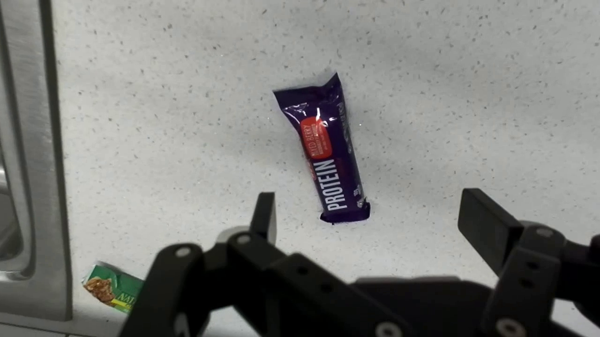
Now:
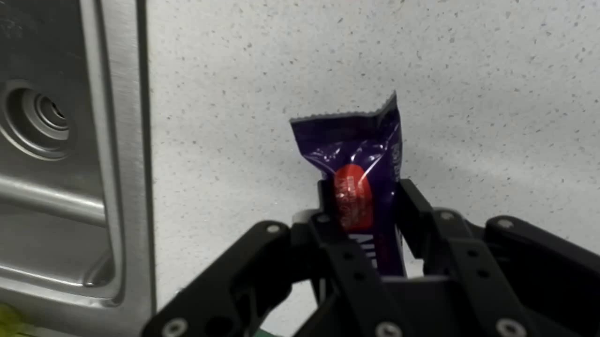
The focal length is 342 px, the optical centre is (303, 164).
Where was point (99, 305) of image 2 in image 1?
[6, 278]
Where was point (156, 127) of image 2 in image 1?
[66, 101]
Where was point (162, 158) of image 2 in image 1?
[74, 134]
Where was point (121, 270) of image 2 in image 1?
[30, 244]
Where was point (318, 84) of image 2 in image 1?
[241, 73]
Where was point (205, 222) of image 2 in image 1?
[124, 199]
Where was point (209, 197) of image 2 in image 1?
[128, 175]
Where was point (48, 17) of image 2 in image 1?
out of view
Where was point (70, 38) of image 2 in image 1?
out of view
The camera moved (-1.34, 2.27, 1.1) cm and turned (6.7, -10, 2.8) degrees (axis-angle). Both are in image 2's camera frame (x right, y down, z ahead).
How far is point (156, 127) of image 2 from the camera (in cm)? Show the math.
Match in image 1: (66, 101)
Lens distortion: small
Corrected for the turn = (66, 101) rotated by (-6.7, 10, -2.8) degrees = (146, 155)
Parallax in y = 155 - 127 = 28 px
Pixels from centre = 155 - 164 = -9 px
Depth = (focal length * move down - pixels from centre * move ahead) / parallax = (342 * 2.27 - (-9) * 1.1) / 28 = (776.34 - (-9.9)) / 28 = 786.24 / 28 = 28.1 cm
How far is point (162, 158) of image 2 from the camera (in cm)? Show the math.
Match in image 1: (74, 134)
Lens distortion: small
Corrected for the turn = (74, 134) rotated by (-6.7, 10, -2.8) degrees = (152, 184)
Parallax in y = 184 - 158 = 26 px
Pixels from centre = 184 - 164 = 20 px
Depth = (focal length * move down - pixels from centre * move ahead) / parallax = (342 * 2.27 - 20 * 1.1) / 26 = (776.34 - 22) / 26 = 754.34 / 26 = 29.0 cm
